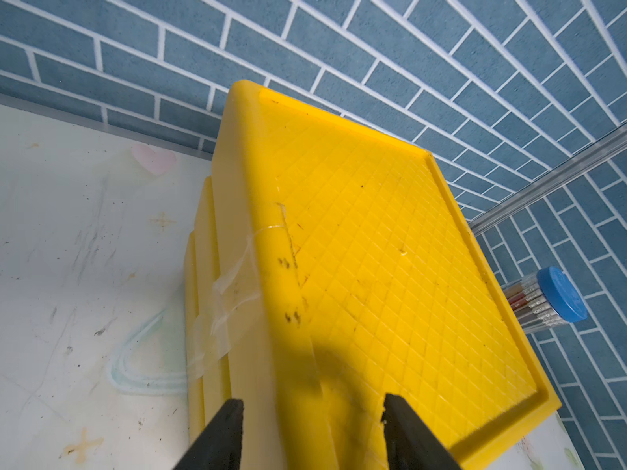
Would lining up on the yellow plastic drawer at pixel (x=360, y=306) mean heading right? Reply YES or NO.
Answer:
YES
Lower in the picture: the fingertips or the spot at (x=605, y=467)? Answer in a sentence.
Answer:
The spot at (x=605, y=467) is lower in the picture.
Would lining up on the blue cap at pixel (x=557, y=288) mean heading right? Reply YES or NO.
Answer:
YES
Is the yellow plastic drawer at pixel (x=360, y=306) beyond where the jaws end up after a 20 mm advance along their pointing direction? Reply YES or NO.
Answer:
YES
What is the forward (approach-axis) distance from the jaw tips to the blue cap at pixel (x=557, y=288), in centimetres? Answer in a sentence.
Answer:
To be level with the blue cap at pixel (x=557, y=288), the gripper must still advance 20.3 cm.
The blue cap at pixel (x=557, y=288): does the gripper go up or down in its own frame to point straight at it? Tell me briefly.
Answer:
You'd move down.
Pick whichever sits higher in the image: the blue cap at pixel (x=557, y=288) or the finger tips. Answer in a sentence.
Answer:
In the image, the blue cap at pixel (x=557, y=288) appears higher than the finger tips.
